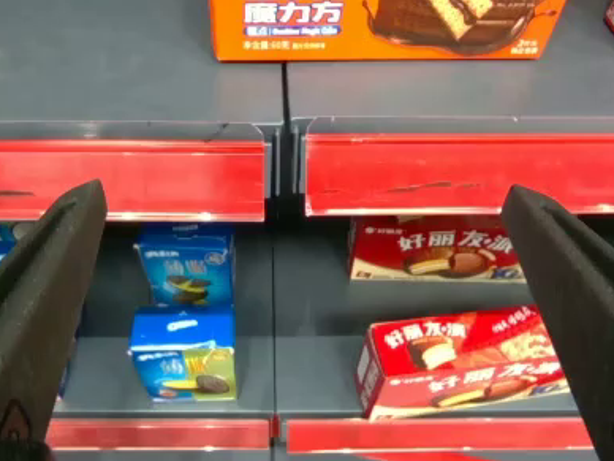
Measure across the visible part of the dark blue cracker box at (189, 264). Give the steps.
Real span ≈ 10.2 cm
Opposite edges: (143, 264), (231, 264)
Apparent span = 231 - 143 = 88 px
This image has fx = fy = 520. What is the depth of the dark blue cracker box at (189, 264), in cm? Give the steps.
Depth = focal length · real span / apparent span = 520 · 10.2 / 88 = 60.3 cm
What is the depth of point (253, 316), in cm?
67.6
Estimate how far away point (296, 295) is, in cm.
69.2
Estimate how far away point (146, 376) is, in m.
0.55
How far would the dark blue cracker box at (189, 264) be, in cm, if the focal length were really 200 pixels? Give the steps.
Depth = focal length · real span / apparent span = 200 · 10.2 / 88 = 23.2 cm
